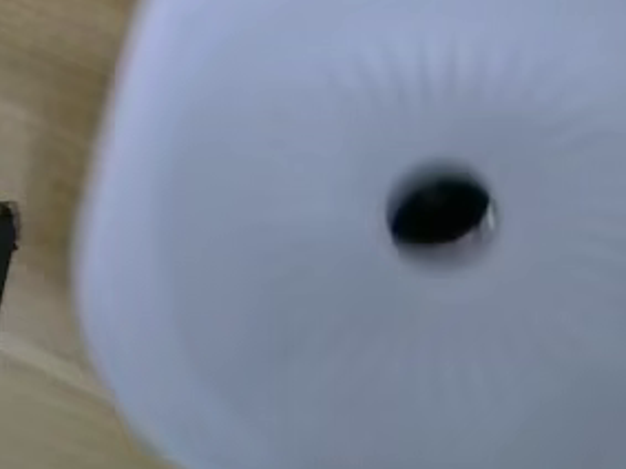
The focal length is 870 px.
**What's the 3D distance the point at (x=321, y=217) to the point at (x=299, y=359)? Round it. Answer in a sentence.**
The direct distance between the point at (x=321, y=217) and the point at (x=299, y=359) works out to 1 cm.

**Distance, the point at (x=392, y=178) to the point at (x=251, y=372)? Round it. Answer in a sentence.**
The direct distance between the point at (x=392, y=178) and the point at (x=251, y=372) works out to 2 cm.

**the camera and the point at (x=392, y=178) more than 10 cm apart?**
no

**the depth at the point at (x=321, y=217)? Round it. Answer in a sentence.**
The z-distance from the camera to the point at (x=321, y=217) is 7 cm.

